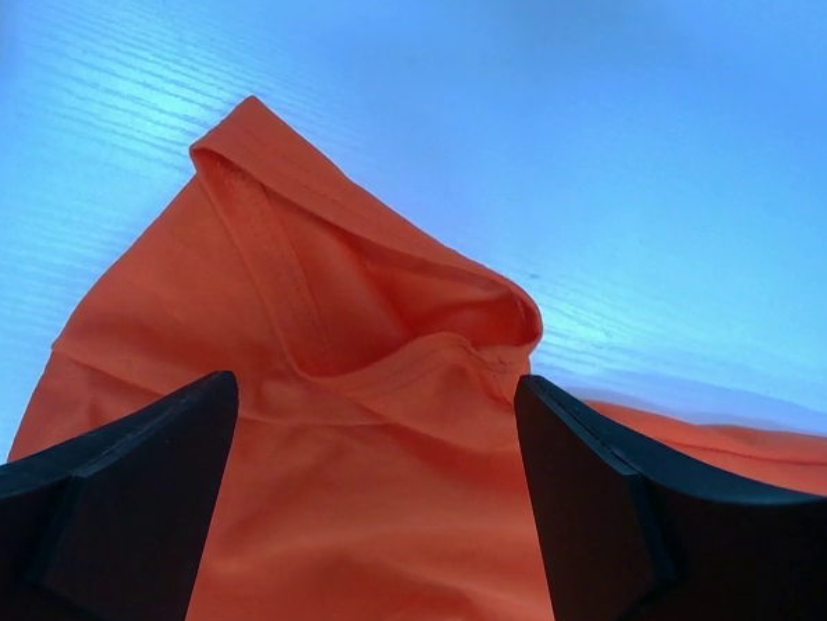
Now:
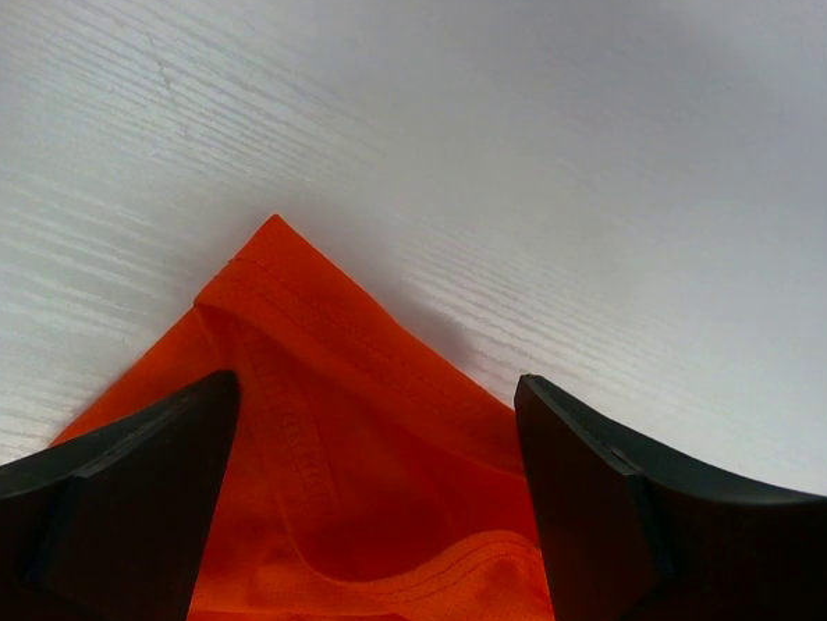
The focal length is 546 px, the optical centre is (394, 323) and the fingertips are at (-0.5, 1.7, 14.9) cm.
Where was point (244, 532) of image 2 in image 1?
[249, 355]
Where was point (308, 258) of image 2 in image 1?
[282, 129]
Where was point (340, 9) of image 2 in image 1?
out of view
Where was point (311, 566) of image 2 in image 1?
[305, 373]
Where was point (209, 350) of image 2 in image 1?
[208, 198]
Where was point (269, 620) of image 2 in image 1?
[278, 432]
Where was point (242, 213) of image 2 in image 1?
[231, 99]
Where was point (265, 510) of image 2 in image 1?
[264, 337]
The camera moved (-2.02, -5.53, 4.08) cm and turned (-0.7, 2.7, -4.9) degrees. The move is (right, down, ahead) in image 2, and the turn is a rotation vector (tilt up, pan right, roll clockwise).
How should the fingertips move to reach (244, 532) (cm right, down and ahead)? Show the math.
In image 1: (249, 355)
Lens distortion: small
Corrected for the turn = (249, 355) rotated by (0.7, -2.7, 4.9) degrees = (219, 335)
Shift in y = 335 - 532 = -197 px
Pixels from centre = 335 - 323 = 12 px
Depth = (focal length * move down - pixels from centre * move ahead) / shift = (546 * (-5.53) - 12 * 4.08) / (-197) = (-3019.38 - 48.96) / (-197) = -3068.34 / (-197) = 15.6 cm
Right of the camera = (x - centre x) * depth / focal length = (244 - 394) * 15.6 / 546 = -4.3 cm
Down from the camera = (y - centre y) * depth / focal length = (532 - 323) * 15.6 / 546 = 6.0 cm
Offset = (right, down, depth) - fingertips = (-4.3, 6.0, 15.6) - (-0.5, 1.7, 14.9) = (-3.8, 4.3, 0.7) cm
Between the fingers? no
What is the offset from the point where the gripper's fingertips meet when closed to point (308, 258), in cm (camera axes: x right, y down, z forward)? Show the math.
In image 1: (282, 129)
Lens distortion: small
Corrected for the turn = (282, 129) rotated by (0.7, -2.7, 4.9) degrees = (272, 109)
Shift in y = 109 - 258 = -149 px
Pixels from centre = 109 - 323 = -214 px
Depth = (focal length * move down - pixels from centre * move ahead) / shift = (546 * (-5.53) - (-214) * 4.08) / (-149) = (-3019.38 - (-873.12)) / (-149) = -2146.26 / (-149) = 14.4 cm
Right of the camera = (x - centre x) * depth / focal length = (308 - 394) * 14.4 / 546 = -2.3 cm
Down from the camera = (y - centre y) * depth / focal length = (258 - 323) * 14.4 / 546 = -1.7 cm
Offset = (right, down, depth) - fingertips = (-2.3, -1.7, 14.4) - (-0.5, 1.7, 14.9) = (-1.8, -3.4, -0.5) cm
Between the fingers? no
